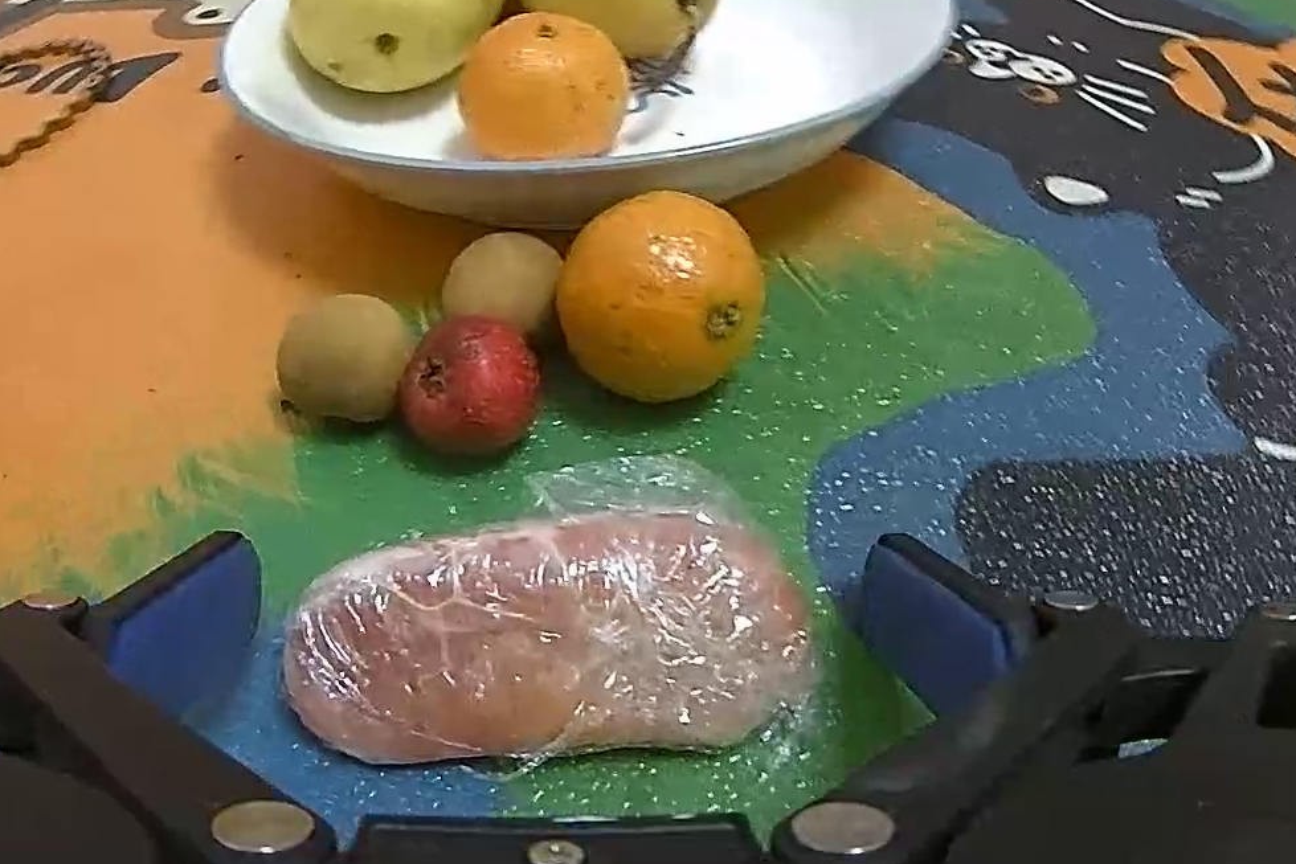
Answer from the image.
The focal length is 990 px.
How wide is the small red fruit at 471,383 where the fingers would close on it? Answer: 0.025 m
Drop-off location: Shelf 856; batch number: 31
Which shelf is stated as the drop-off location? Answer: The drop-off location is Shelf 856.
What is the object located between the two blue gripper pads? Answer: Pink meat in plastic wrap
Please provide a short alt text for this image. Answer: Gripper facing plastic-wrapped meat, with assorted fruit and a white bowl behind it.
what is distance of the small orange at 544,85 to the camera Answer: 0.232 m
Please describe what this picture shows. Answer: A gripper with blue pads is positioned around a piece of pink meat in clear plastic wrap, with several fruits and a white bowl of fruit beyond it on a colorful, cartoon-patterned surface.
